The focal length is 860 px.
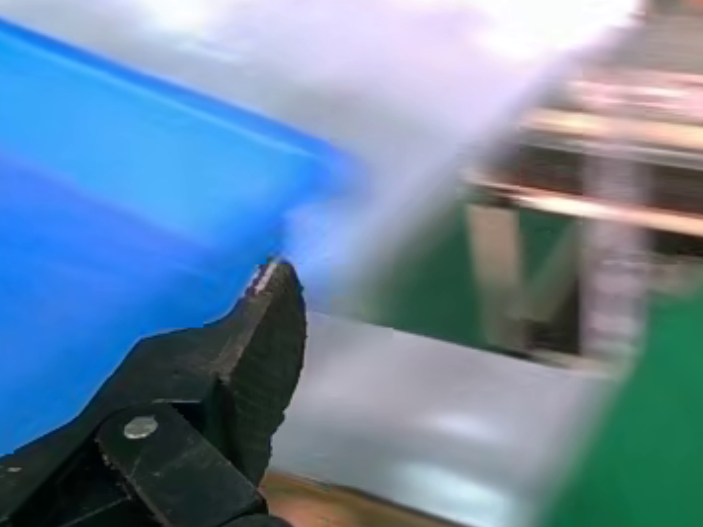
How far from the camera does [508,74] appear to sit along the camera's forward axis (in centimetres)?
61.5

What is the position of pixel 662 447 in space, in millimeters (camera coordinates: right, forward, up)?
(238, 634, -143)

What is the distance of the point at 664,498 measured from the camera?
23.33 inches

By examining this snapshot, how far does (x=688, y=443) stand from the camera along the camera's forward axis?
63.0 cm

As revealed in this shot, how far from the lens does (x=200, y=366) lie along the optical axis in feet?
0.427

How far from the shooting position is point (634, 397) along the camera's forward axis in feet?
2.225

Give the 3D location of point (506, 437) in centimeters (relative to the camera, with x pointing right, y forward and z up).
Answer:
(14.7, 80.6, -16.5)

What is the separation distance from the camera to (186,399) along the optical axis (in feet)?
0.401

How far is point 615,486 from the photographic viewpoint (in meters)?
0.611

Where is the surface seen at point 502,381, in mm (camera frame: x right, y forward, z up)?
(158, 889, -124)

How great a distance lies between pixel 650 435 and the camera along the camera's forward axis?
644mm

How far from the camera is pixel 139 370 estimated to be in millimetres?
131

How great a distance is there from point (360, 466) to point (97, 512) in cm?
73.8
